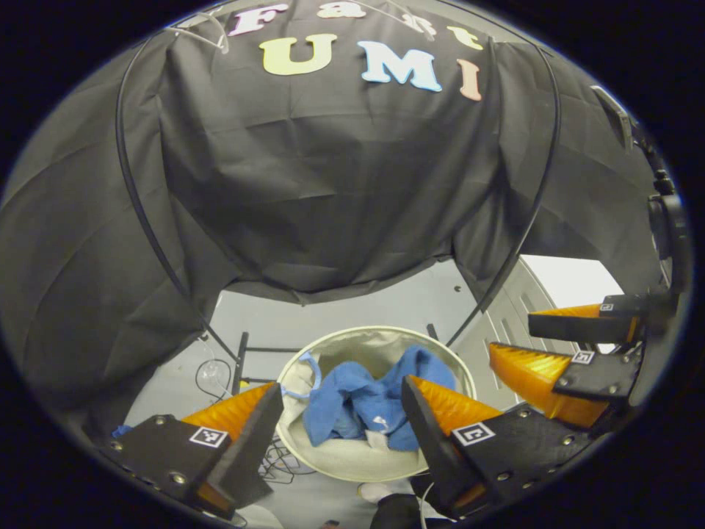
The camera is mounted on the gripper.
does the camera sit more than 130 cm from pixel (294,121)
True or false?
False.

Find the distance between pixel (189,253) and the camera. (in centimetres)
90.1

how far between pixel (289,261) and pixel (306,336)
(in centimetres)
40.0

In three-dimensional space, how far apart are pixel (501,145) and pixel (294,121)? (in centimetres)
95.4

What's the z-distance of pixel (289,261) from the camera? (in centimetres)
107.2

When you look at this photo, can you tell me which of the two, pixel (348,278) or pixel (306,336), is positioned farther away from the camera that took it?
pixel (348,278)

I'd like the distance from the camera to pixel (221,332). (in centimetres)
92.7

